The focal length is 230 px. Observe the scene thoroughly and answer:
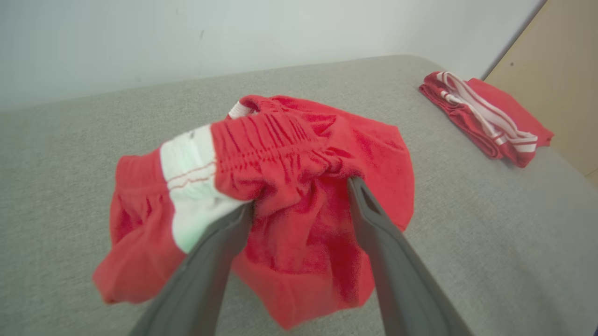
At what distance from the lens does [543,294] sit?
19.9cm

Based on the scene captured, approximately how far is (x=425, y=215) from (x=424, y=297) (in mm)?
178

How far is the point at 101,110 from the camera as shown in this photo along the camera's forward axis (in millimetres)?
231

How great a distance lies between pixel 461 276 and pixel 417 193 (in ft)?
0.26

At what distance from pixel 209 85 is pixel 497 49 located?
1267 millimetres

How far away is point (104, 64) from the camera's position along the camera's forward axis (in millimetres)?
347

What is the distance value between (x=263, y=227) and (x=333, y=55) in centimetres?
57.0

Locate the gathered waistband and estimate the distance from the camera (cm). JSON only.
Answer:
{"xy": [271, 144], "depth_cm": 10.2}

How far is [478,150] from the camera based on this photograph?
291 mm

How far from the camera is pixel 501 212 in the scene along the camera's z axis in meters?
0.24

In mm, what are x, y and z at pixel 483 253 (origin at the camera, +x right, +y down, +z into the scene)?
(172, 71, 205)

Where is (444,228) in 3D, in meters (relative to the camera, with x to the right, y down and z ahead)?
(0.136, 0.048, 0.209)

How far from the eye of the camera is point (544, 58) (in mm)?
849

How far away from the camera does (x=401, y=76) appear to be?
39.4 centimetres

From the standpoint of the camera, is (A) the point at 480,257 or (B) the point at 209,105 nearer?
(A) the point at 480,257

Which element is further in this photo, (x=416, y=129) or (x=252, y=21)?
(x=252, y=21)

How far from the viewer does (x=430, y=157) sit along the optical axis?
262mm
